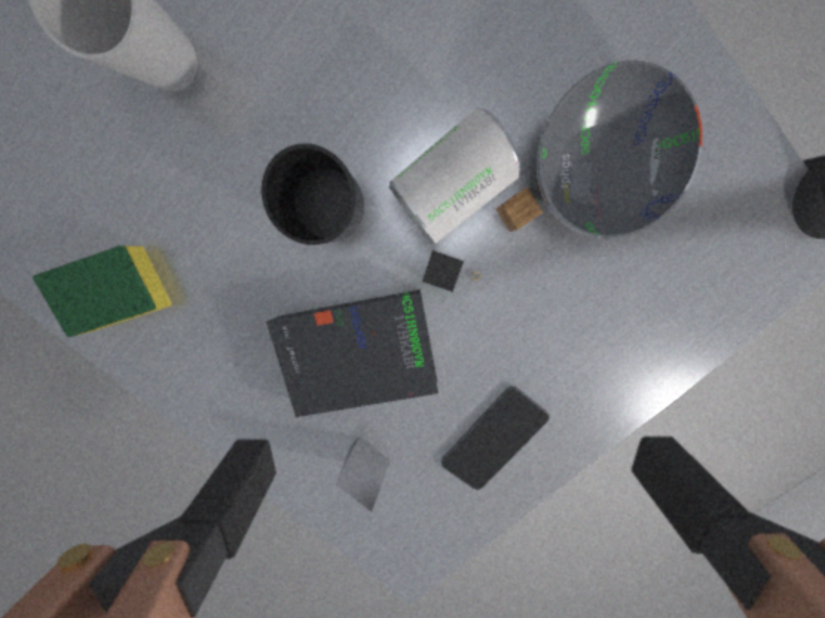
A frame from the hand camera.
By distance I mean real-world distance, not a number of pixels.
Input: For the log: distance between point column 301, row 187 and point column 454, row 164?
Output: 174 mm
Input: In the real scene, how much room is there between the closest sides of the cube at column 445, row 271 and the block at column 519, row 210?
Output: 61 mm
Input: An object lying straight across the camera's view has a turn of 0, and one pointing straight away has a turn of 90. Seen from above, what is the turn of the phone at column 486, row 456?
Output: 52 degrees
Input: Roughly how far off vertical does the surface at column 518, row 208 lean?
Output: 90 degrees
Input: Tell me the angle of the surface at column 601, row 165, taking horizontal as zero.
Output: 0 degrees
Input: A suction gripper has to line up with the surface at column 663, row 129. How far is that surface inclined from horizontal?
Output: 50 degrees
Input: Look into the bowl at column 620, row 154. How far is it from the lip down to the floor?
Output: 48 mm
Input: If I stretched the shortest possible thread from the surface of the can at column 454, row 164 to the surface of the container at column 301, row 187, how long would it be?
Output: 30 mm
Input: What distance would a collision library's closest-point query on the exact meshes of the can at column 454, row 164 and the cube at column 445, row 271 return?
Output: 6 mm
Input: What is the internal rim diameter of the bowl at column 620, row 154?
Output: 144 mm
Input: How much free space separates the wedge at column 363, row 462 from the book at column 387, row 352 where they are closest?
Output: 56 mm
